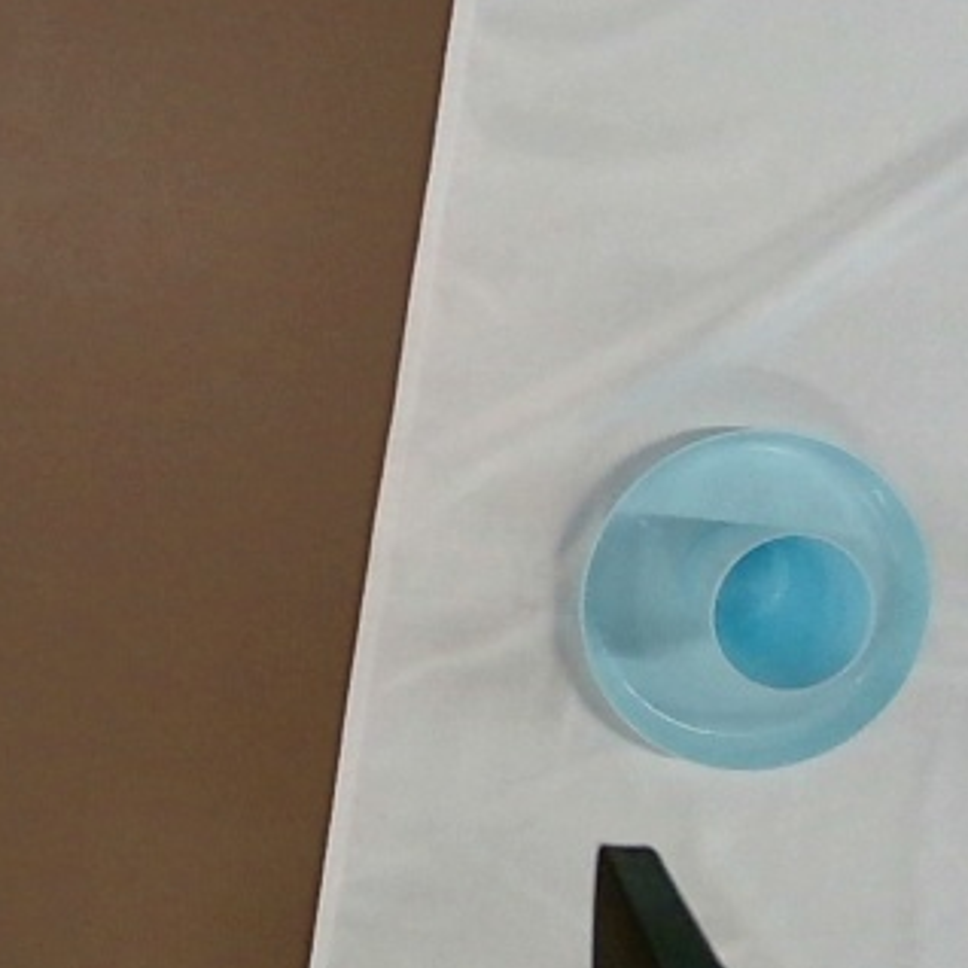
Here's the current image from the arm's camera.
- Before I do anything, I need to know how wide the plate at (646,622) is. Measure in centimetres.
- 19.1 centimetres
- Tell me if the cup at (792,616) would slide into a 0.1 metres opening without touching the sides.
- nope
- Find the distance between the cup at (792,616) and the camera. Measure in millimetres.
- 605 millimetres
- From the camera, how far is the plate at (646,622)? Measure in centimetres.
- 63.2 centimetres
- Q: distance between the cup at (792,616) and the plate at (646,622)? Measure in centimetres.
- 7.3 centimetres
